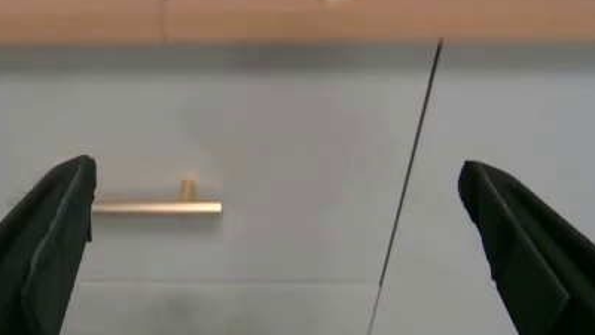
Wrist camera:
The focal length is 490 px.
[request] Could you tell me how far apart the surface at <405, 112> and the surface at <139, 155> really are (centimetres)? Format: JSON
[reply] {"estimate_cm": 17.2}
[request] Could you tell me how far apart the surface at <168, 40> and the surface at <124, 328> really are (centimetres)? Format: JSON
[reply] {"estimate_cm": 30.0}
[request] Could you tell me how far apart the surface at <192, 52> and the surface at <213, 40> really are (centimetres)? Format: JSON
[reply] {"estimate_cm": 2.2}
